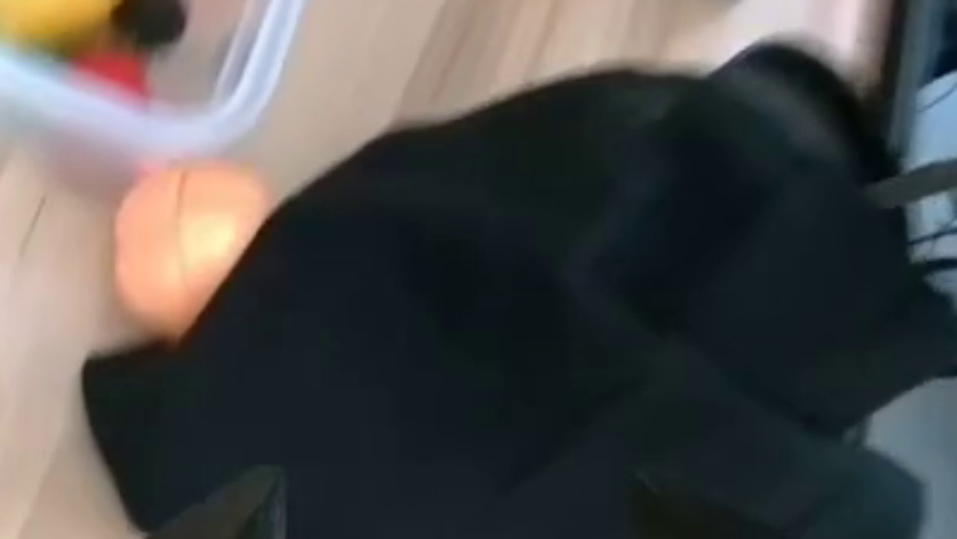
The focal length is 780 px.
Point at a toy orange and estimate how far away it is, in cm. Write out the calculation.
Location: (197, 204)
Edge pixels: (129, 310), (225, 164)
Size in pixels = sqrt((225 - 129)^2 + (310 - 164)^2) = 175 px
Actual size: about 5.0 cm
Distance = focal length * actual size / size in pixels = 780 * 5.0 / 175 = 22.3 cm
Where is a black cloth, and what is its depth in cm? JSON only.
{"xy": [584, 288], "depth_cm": 20.8}
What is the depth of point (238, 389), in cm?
21.5
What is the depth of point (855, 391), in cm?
23.9
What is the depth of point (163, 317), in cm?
21.9
